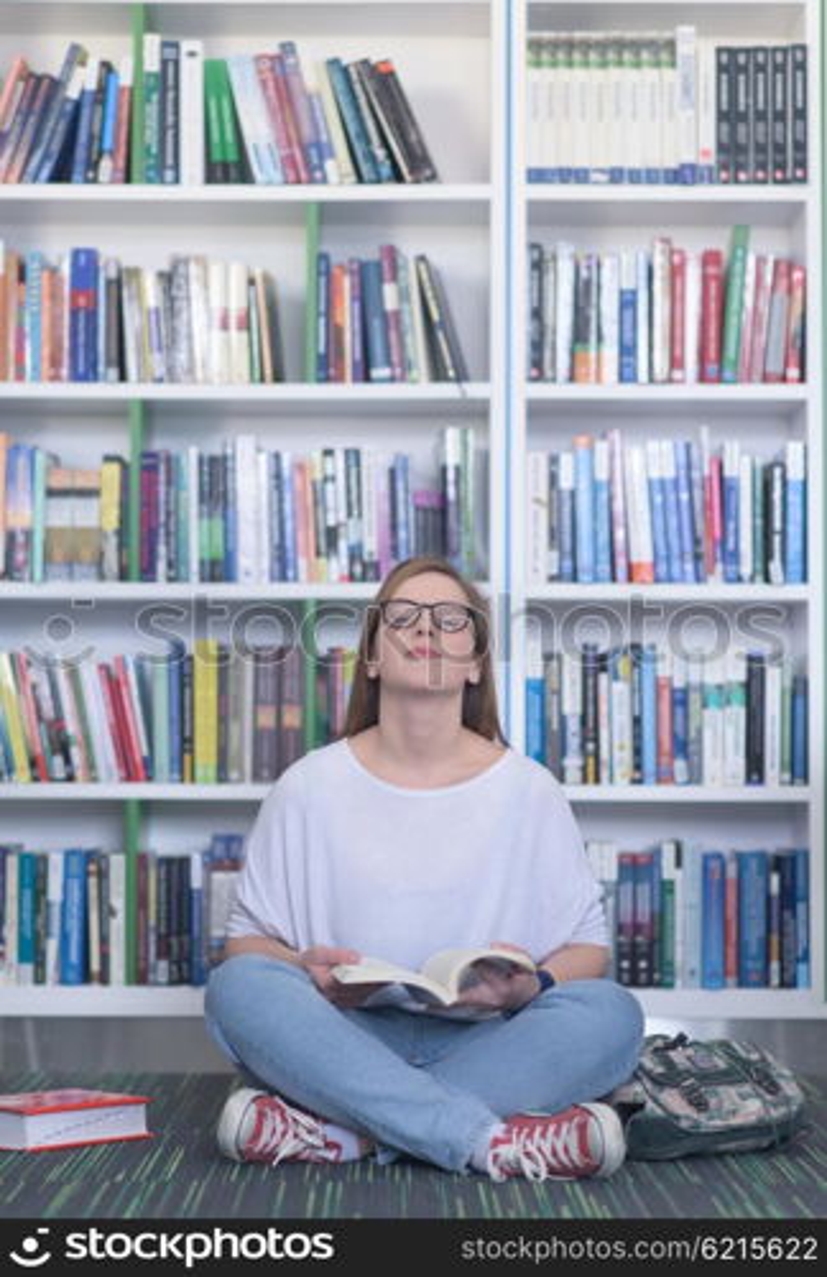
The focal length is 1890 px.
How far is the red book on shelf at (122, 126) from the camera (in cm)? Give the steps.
Edges: (126, 83), (120, 183)
Real size ≈ 20.3 cm
Apparent size = √((126 − 120)² + (183 − 83)²) = 100 px
Distance from the camera = focal length × real size / apparent size = 1890 × 20.3 / 100 = 383.7 cm
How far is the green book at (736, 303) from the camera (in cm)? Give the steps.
Edges: (740, 226), (727, 382)
Real size ≈ 31.7 cm
Apparent size = √((740 − 727)² + (382 − 226)²) = 157 px
Distance from the camera = focal length × real size / apparent size = 1890 × 31.7 / 157 = 381.6 cm
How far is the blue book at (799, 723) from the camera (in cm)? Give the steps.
Edges: (798, 674), (798, 784)
Real size ≈ 22.2 cm
Apparent size = 784 − 674 = 110 px
Distance from the camera = focal length × real size / apparent size = 1890 × 22.2 / 110 = 381.4 cm
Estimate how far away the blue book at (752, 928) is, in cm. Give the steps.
Edges: (752, 851), (752, 988)
Real size ≈ 27.7 cm
Apparent size = 988 − 851 = 137 px
Distance from the camera = focal length × real size / apparent size = 1890 × 27.7 / 137 = 382.1 cm
